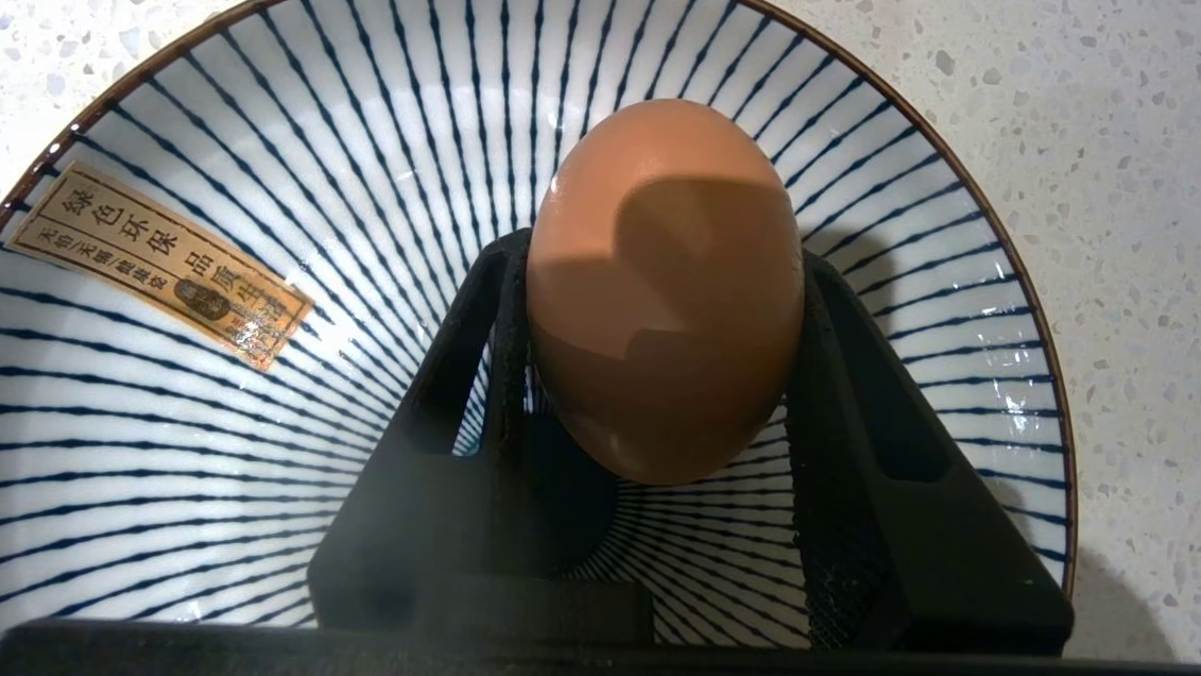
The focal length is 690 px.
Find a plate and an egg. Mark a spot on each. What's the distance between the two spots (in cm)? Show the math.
Plate: at (225, 122), depth ≈ 10.9 cm
Egg: at (667, 284), depth ≈ 8.8 cm
Difference in the image plane ≈ 7.3 cm
Depth difference = 10.9 − 8.8 = 2.1 cm
Straight-line distance = √(difference in the image plane² + depth difference²) = √(7.3² + 2.1²) = 7.6 cm
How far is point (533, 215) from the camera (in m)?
0.126
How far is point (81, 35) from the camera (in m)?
0.125
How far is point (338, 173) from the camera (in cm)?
11.8
